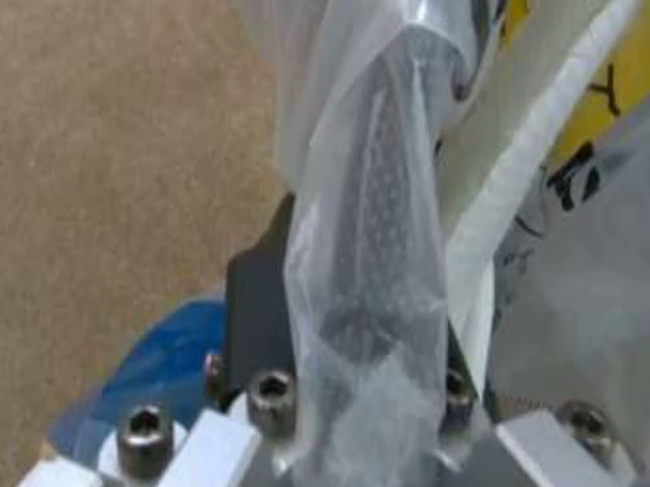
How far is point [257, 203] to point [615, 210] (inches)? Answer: 14.9 in
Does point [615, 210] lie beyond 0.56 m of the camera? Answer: no
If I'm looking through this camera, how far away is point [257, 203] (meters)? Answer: 0.568 m
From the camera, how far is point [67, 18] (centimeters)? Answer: 56.8 cm
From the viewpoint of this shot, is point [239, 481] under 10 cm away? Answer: yes
